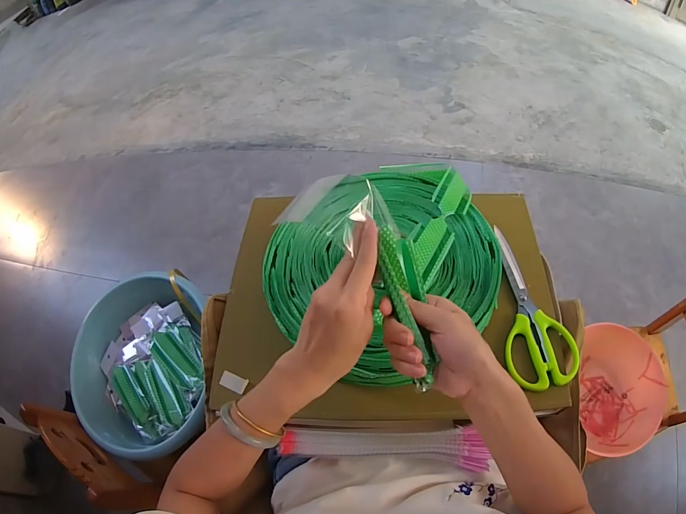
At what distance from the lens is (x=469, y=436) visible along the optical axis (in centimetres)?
37.8

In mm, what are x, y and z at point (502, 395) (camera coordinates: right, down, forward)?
(130, 117, 284)

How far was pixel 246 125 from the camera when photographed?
149.9 centimetres

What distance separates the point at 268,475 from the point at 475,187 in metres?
1.057

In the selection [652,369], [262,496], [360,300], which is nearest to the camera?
[360,300]

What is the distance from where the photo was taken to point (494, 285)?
0.431m

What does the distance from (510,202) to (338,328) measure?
15.86 inches

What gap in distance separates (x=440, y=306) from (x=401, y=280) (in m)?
0.040

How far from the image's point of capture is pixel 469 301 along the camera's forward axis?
1.389 feet

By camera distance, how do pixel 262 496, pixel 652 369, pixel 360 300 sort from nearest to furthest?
pixel 360 300 → pixel 262 496 → pixel 652 369

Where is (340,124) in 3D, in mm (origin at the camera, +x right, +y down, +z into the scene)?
(-19, -518, 1444)

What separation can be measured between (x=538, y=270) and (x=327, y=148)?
100.9 cm

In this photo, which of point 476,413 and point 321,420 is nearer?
point 476,413

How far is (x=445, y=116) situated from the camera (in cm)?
142.6

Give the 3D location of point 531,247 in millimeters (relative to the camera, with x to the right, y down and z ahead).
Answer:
(274, -15, 512)

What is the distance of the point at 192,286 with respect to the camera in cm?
67.4

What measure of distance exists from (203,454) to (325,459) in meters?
0.160

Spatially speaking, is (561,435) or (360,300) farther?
(561,435)

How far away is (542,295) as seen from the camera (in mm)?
462

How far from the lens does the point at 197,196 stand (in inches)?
51.39

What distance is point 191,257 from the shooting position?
1.130 m

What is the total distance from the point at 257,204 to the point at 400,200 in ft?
0.791
